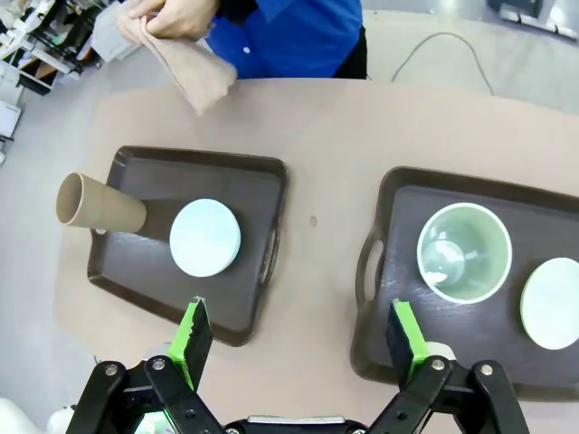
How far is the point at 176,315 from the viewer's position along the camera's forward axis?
51.0 centimetres

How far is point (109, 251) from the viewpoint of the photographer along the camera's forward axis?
1.944 ft

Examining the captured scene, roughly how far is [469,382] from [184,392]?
0.091 meters

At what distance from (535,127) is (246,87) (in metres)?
0.495

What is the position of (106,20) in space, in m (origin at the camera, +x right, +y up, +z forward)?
(-1.376, 1.514, 1.848)

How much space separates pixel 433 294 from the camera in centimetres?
40.5

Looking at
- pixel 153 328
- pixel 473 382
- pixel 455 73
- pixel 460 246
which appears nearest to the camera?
pixel 473 382

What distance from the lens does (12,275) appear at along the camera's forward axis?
2.170m

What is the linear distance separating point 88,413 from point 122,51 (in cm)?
268.3

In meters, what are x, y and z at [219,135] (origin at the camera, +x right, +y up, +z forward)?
(-0.125, 0.154, 0.556)

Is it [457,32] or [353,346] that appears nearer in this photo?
[353,346]

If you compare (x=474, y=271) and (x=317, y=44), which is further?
(x=317, y=44)

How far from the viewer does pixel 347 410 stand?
0.414 meters

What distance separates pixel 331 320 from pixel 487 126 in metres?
0.370

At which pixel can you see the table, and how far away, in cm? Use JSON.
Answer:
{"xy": [326, 136], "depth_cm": 49.4}

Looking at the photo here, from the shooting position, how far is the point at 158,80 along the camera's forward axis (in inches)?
75.09

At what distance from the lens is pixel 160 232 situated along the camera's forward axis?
556 millimetres

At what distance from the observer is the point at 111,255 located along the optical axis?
1.935ft
